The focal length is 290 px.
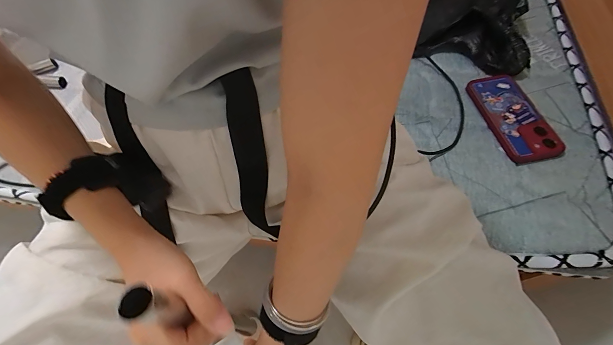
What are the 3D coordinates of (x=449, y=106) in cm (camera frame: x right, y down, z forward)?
(24.1, -11.2, 49.5)

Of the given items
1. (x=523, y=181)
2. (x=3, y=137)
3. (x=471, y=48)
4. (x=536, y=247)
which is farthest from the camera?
(x=471, y=48)

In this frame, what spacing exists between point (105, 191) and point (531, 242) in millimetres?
494

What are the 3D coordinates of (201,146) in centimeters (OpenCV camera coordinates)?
(-10.4, -2.5, 28.8)

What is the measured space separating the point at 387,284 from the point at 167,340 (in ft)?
0.686

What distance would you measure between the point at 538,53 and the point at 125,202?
2.251ft

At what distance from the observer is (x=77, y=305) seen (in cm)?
32.3

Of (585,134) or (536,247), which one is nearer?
(536,247)

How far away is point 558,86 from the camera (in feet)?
1.635

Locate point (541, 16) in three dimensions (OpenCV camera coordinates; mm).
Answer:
(488, -323, 608)

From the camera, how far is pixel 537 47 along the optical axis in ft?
1.752

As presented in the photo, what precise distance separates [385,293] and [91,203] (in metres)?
0.289

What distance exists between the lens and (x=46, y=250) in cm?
33.2

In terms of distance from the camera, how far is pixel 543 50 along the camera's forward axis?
0.528m

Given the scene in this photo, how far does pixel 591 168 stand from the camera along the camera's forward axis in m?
0.421

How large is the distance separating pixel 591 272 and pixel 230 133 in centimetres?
47.5

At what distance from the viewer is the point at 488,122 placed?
0.463 metres

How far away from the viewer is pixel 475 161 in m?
0.435

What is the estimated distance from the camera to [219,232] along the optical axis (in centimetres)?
34.5

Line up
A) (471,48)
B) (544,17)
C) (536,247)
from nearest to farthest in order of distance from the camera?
(536,247), (471,48), (544,17)

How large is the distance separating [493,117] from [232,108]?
1.358 feet

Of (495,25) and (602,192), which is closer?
(602,192)

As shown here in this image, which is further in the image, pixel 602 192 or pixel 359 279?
pixel 602 192
